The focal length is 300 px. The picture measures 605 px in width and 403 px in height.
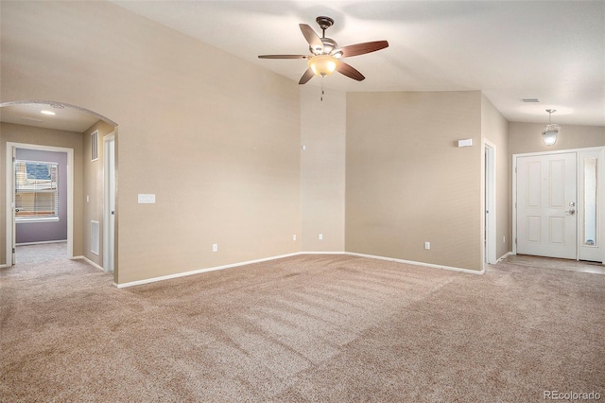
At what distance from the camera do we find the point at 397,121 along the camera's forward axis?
5742 mm

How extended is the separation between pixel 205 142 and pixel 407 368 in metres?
4.12

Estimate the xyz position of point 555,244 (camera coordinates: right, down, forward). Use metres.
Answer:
(5.19, 0.88, 6.16)

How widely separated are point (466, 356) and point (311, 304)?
1.60 metres

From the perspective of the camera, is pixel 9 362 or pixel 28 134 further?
pixel 28 134

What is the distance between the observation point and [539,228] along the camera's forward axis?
6.34 m

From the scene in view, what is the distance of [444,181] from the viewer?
5.21m

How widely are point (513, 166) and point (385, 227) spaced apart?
334 centimetres

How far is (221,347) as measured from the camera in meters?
2.43

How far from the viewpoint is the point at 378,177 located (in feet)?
19.6

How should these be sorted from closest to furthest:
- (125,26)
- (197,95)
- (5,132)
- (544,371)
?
(544,371), (125,26), (197,95), (5,132)

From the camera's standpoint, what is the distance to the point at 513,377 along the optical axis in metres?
2.04

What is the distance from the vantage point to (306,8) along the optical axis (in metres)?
3.37

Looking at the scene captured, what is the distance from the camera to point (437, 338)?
8.57ft

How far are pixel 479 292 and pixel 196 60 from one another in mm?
5231

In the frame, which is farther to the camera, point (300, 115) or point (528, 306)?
point (300, 115)

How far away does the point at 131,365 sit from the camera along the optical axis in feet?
7.11

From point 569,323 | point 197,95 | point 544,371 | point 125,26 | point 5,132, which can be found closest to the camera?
point 544,371

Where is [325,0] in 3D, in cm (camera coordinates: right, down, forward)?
(24, -210, 314)

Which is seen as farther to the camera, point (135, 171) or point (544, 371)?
point (135, 171)

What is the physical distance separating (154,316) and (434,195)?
4.64m

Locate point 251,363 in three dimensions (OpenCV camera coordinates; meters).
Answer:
(-0.37, 1.18, 2.19)

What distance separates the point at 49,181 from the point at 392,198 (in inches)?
372
